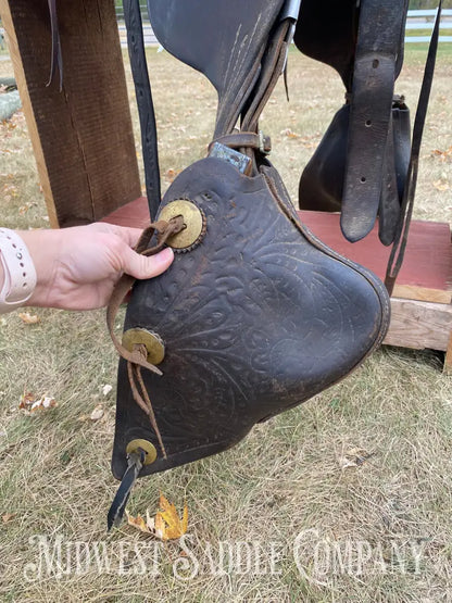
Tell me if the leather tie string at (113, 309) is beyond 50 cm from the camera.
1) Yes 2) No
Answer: 1) Yes
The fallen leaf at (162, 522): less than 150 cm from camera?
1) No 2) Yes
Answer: 2) Yes
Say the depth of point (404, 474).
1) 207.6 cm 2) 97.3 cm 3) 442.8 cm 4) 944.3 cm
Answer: 2) 97.3 cm
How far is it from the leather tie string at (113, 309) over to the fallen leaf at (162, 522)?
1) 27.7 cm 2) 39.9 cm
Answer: 2) 39.9 cm
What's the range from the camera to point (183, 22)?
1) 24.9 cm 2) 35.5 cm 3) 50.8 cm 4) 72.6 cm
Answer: 4) 72.6 cm
